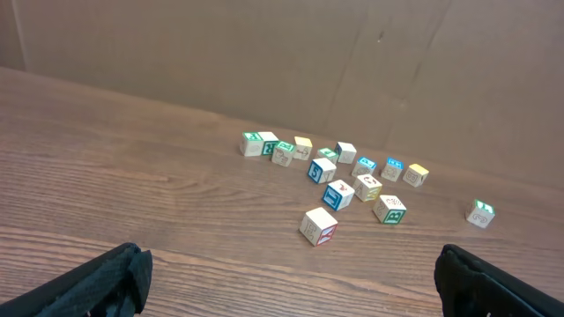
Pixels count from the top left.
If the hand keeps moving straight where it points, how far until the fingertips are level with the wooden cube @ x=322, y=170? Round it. Something like 13 inches.
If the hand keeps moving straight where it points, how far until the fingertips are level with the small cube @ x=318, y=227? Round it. Something like 8 inches.
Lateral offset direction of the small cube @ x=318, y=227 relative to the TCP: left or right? I'd say right.
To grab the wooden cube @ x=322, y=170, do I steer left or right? My answer: right.
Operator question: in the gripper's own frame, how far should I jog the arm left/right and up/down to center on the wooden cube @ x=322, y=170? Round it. Move the gripper 2 inches to the right and 6 inches down.
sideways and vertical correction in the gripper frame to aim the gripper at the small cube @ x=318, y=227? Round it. The alignment correction needed for the small cube @ x=318, y=227 in gripper coordinates is 2 inches to the right and 6 inches down.
